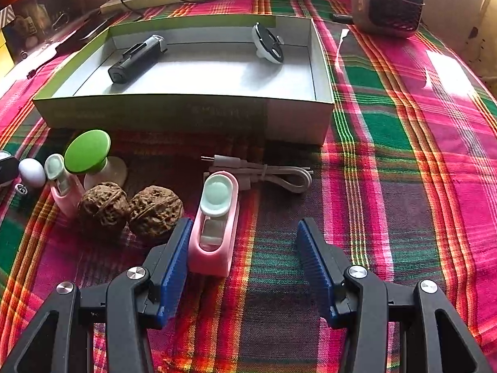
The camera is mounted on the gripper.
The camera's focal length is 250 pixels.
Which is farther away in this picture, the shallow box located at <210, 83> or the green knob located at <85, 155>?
The shallow box.
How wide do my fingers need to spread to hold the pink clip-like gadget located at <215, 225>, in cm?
1.9 cm.
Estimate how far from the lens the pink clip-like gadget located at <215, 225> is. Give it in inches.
4.3 in.
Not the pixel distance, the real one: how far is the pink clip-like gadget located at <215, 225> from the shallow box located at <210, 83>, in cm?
13.9 cm.
